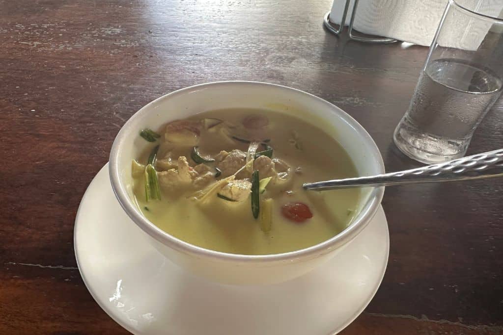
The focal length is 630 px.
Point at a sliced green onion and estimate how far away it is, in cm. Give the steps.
Position in the image: (255, 193)
Endpoints: (255, 169), (255, 218)
Size in the image = 218 − 169 = 49 px
Real size ≈ 3.0 cm
Distance from the camera = focal length × real size / size in the image = 630 × 3.0 / 49 = 38.6 cm
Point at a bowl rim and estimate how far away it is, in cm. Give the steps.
Position in the image: (237, 257)
Endpoints: (110, 179), (380, 199)
Size in the image = √((380 − 110)² + (199 − 179)²) = 271 px
Real size ≈ 14.5 cm
Distance from the camera = focal length × real size / size in the image = 630 × 14.5 / 271 = 33.7 cm
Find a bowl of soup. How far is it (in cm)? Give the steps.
Position in the image: (244, 180)
Endpoints: (109, 167), (382, 192)
Size in the image = √((382 − 109)² + (192 − 167)²) = 274 px
Real size ≈ 17.7 cm
Distance from the camera = focal length × real size / size in the image = 630 × 17.7 / 274 = 40.7 cm
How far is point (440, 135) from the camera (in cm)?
49.0
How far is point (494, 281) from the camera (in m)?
0.39
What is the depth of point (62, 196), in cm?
42.3
